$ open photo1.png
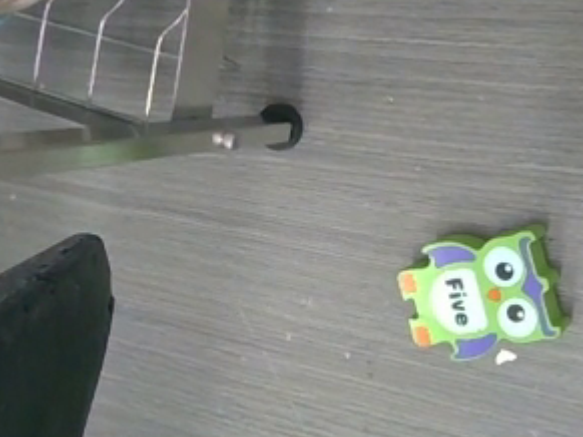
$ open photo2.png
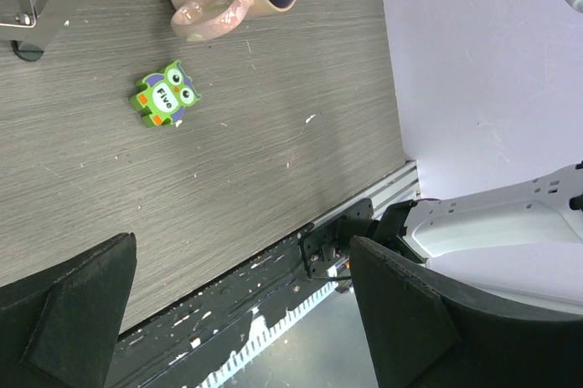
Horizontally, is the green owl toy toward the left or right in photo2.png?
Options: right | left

left

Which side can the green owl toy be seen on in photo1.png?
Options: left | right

right

